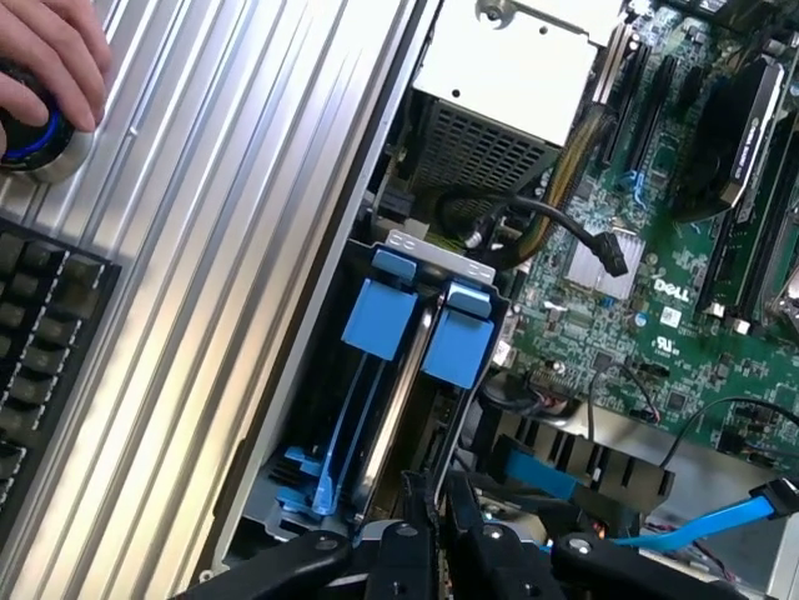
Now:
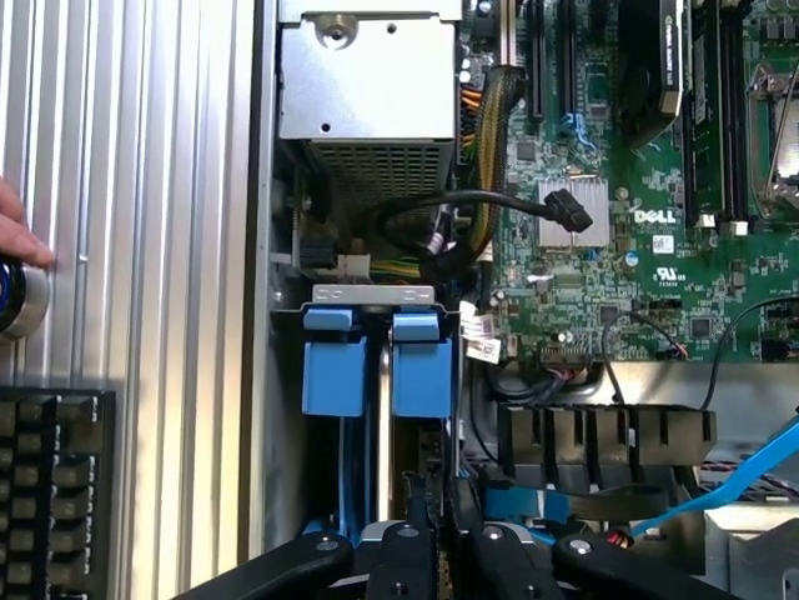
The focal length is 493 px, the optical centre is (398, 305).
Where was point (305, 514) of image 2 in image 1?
[282, 438]
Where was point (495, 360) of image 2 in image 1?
[499, 363]
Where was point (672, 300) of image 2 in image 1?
[661, 368]
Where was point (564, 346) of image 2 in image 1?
[554, 375]
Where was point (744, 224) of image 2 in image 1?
[747, 324]
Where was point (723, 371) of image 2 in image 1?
[682, 446]
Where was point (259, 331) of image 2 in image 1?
[335, 250]
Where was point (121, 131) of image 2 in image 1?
[215, 25]
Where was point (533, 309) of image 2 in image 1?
[539, 332]
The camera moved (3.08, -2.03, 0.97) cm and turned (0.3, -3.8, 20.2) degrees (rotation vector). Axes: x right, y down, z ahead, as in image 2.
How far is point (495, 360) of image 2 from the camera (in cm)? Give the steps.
In image 1: (499, 363)
Lens distortion: small
With the camera's turn undone = (499, 363) rotated by (-0.3, 3.8, -20.2) degrees = (548, 322)
Disparity in x = 548 − 495 = 53 px
Pixels from centre = 548 − 398 = 150 px
Depth = (focal length × move right − pixels from centre × move ahead) ÷ disparity = (493 × 3.08 − 150 × 0.97) ÷ 53 = (1518.44 − 145.5) ÷ 53 = 1372.94 ÷ 53 = 25.9 cm
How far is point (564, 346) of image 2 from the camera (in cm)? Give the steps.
In image 1: (554, 375)
Lens distortion: small
With the camera's turn undone = (554, 375) rotated by (-0.3, 3.8, -20.2) degrees = (606, 314)
Disparity in x = 606 − 564 = 42 px
Pixels from centre = 606 − 398 = 208 px
Depth = (focal length × move right − pixels from centre × move ahead) ÷ disparity = (493 × 3.08 − 208 × 0.97) ÷ 42 = (1518.44 − 201.76) ÷ 42 = 1316.68 ÷ 42 = 31.3 cm
